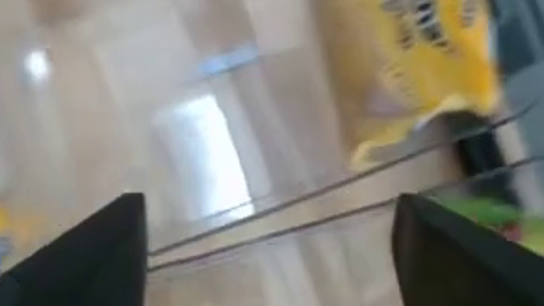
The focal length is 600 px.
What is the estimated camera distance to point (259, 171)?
0.37 meters

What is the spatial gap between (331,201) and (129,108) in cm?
13.5

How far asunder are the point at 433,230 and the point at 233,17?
30.9cm

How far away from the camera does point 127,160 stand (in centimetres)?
35.4

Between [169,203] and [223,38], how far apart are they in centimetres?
11.0

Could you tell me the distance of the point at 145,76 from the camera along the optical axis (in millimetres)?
364

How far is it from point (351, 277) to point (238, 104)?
0.406 ft

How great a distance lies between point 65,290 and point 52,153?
29.9 centimetres

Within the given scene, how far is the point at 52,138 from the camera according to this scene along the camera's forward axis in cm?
34.8

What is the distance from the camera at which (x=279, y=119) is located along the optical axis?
1.232 ft

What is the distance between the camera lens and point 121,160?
35.3cm

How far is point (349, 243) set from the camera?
1.213 ft

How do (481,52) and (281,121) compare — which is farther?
(281,121)

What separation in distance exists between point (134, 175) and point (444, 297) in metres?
0.28

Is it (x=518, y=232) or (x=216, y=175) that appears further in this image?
(x=216, y=175)

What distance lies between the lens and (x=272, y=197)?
366 mm

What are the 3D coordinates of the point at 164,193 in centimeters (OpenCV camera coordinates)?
(-6.5, 2.4, 35.5)

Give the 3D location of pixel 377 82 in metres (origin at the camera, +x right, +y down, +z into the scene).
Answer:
(0.056, -0.039, 0.333)

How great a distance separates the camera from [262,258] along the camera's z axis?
359 millimetres

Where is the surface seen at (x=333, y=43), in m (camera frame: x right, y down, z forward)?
(0.037, -0.069, 0.377)

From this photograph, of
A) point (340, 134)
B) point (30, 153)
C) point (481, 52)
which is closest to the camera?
point (481, 52)

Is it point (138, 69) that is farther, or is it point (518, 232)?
point (138, 69)

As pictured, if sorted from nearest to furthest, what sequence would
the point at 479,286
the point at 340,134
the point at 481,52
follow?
1. the point at 479,286
2. the point at 481,52
3. the point at 340,134
